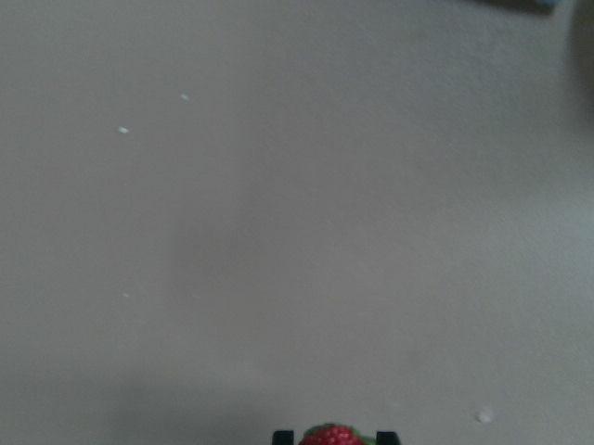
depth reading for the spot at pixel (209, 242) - 18.6 centimeters.
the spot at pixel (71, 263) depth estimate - 19.3 centimeters.
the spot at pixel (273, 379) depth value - 18.2 centimeters.
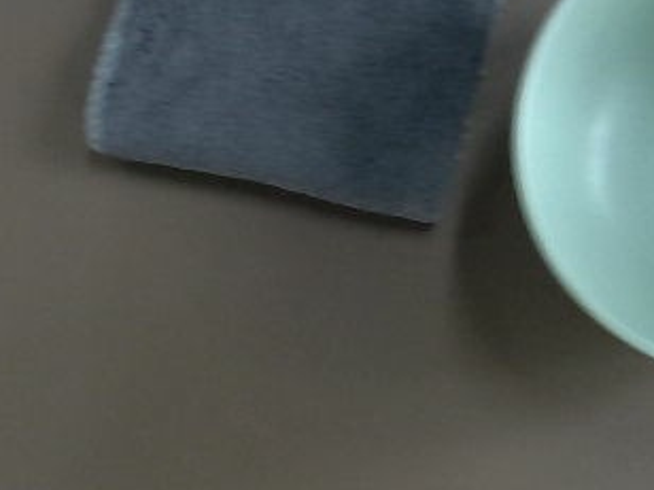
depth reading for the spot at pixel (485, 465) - 31.5 centimeters.
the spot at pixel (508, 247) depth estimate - 32.1 centimeters.
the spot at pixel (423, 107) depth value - 31.9 centimeters.
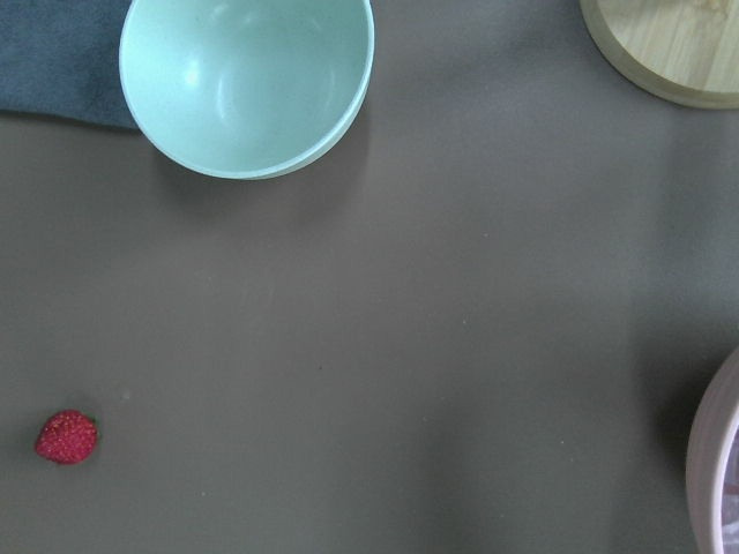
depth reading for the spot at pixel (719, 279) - 28.5 centimeters.
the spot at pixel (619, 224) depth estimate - 29.4 centimeters.
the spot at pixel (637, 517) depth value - 28.5 centimeters.
